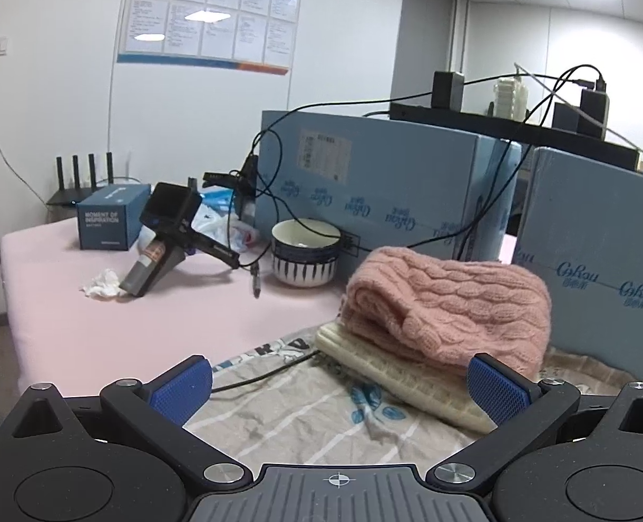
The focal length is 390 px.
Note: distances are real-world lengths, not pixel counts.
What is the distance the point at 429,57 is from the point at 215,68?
2.293 meters

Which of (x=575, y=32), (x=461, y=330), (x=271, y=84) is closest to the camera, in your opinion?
(x=461, y=330)

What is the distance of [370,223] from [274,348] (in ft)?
0.868

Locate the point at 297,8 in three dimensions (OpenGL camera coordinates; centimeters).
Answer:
(-17.3, 160.7, -212.3)

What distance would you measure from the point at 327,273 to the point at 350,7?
8.546ft

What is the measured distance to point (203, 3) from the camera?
1.702 m

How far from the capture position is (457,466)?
0.060 meters

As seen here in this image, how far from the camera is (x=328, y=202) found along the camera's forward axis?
65.3 centimetres

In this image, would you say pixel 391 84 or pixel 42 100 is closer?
pixel 42 100

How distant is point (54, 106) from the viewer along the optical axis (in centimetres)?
133.5

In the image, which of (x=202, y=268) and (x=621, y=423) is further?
(x=202, y=268)

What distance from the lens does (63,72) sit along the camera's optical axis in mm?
1319

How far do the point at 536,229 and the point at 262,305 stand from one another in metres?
0.376

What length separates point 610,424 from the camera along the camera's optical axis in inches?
2.48

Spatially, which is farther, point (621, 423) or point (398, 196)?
point (398, 196)

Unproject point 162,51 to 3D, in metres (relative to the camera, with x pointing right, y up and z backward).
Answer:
(-0.812, 1.042, -1.651)

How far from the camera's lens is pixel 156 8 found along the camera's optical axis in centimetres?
153.4

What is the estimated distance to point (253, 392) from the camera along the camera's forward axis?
0.355 meters

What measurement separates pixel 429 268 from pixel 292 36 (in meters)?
2.282

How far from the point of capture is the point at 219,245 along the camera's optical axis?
1.915ft

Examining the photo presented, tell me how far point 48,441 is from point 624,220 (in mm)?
497

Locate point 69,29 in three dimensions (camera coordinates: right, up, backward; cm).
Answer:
(-115.3, 103.4, -126.4)

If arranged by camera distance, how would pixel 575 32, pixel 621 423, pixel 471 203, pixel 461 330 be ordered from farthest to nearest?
pixel 575 32, pixel 471 203, pixel 461 330, pixel 621 423
